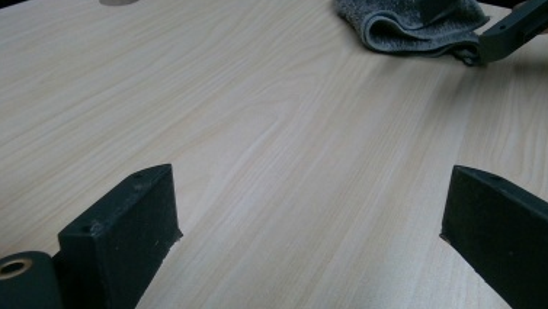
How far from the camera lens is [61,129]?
231 mm

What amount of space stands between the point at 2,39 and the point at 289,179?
1.108 ft

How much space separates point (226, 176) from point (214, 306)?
7.8 cm

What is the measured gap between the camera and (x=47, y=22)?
0.352m

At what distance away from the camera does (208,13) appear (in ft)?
1.199

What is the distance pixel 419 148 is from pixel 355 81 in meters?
0.087

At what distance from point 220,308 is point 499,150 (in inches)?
8.21

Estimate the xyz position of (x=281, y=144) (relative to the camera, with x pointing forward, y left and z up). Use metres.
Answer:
(0.219, -0.005, 0.007)

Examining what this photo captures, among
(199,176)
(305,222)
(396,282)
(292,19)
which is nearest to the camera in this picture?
(396,282)

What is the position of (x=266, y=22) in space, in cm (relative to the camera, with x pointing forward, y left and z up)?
(35.0, 0.8, 14.6)

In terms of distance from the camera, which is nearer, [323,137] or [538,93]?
[323,137]

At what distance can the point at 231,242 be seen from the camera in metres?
0.168

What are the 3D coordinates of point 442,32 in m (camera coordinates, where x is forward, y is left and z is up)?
(0.310, -0.168, 0.122)

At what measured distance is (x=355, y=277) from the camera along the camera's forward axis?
154 mm

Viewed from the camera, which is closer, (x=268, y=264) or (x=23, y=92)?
(x=268, y=264)

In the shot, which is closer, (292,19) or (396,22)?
(396,22)

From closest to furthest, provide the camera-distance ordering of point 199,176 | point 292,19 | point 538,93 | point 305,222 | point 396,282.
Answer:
1. point 396,282
2. point 305,222
3. point 199,176
4. point 538,93
5. point 292,19

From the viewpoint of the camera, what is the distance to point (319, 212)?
0.592 feet

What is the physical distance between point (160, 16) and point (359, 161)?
0.952 feet

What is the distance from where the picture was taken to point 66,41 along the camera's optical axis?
1.059ft

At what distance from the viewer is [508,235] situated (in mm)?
73

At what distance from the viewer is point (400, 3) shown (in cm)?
33.1
